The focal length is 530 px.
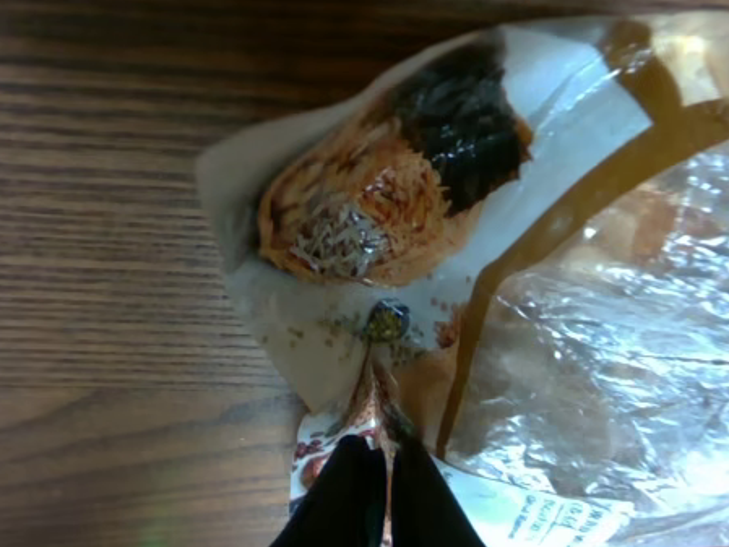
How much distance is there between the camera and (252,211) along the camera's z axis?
0.095 m

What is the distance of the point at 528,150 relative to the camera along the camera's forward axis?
8.0 cm

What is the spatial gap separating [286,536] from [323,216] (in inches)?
1.83

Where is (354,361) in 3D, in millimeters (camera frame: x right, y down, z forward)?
(-2, 15, 92)

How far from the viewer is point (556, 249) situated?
0.086 meters

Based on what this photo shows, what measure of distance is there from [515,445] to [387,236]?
46 mm

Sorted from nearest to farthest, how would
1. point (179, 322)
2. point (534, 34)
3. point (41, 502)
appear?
point (534, 34), point (179, 322), point (41, 502)

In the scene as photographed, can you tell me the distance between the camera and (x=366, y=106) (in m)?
0.084

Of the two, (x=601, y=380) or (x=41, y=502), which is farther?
(x=41, y=502)

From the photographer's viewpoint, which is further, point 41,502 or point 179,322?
point 41,502

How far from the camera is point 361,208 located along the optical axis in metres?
0.081

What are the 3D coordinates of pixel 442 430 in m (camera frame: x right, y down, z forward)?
(0.014, 0.028, 0.093)

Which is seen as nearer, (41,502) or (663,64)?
(663,64)

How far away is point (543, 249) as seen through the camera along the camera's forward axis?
8.6 centimetres

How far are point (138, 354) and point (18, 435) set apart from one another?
5.0 cm

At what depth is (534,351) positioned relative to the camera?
91 millimetres

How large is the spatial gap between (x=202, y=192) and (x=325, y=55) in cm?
3.3

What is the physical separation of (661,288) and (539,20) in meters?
0.049

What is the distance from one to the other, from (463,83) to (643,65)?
0.095 feet

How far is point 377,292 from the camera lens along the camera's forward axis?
88 mm

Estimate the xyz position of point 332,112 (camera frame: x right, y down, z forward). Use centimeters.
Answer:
(-0.5, -2.6, 8.6)

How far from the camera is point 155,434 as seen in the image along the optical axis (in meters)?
0.140

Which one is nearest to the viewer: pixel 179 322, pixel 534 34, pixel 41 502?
pixel 534 34
